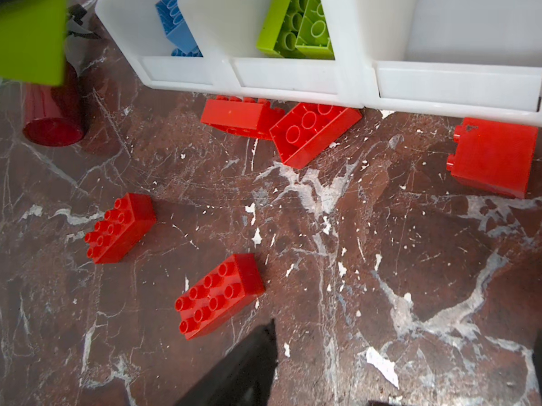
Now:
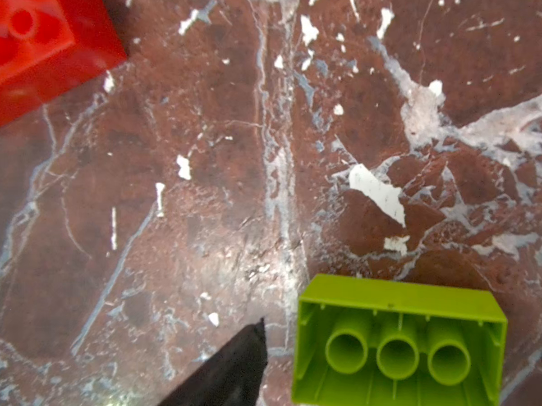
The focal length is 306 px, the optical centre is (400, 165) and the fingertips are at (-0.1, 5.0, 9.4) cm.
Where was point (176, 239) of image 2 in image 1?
[283, 393]
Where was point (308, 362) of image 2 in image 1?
out of view
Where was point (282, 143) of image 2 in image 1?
[332, 334]
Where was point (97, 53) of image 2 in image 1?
[253, 293]
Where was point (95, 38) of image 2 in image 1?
[252, 288]
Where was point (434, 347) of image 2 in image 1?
out of view
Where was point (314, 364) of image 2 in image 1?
out of view
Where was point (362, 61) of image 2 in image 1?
[368, 284]
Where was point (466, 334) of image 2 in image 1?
out of view
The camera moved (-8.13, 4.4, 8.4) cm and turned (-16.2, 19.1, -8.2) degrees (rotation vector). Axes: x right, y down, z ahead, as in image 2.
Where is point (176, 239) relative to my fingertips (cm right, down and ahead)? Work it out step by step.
In image 1: (283, 393)
Lens distortion: small, but non-square pixels can throw off triangulation
Depth by eye ≈ 11.7 cm
Right of the camera ≈ -8.6 cm
Down from the camera ≈ 2.6 cm
From the fingertips = (right, down, depth) − fingertips = (-8.6, 2.6, 11.7) − (-0.1, 5.0, 9.4) = (-8.5, -2.4, 2.3) cm
Between the fingers? no
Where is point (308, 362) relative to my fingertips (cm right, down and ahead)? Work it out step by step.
In image 1: out of view, so can't triangulate
Depth by eye ≈ 10.0 cm
Right of the camera ≈ -3.0 cm
Down from the camera ≈ 6.0 cm
From the fingertips = (right, down, depth) − fingertips = (-3.0, 6.0, 10.0) − (-0.1, 5.0, 9.4) = (-2.9, 1.0, 0.6) cm
Between the fingers? maybe
